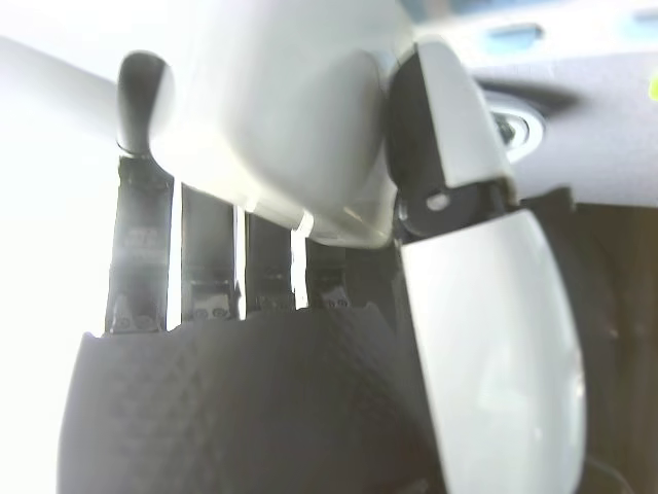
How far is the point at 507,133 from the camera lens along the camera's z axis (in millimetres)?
213

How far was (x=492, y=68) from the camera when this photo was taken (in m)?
0.182
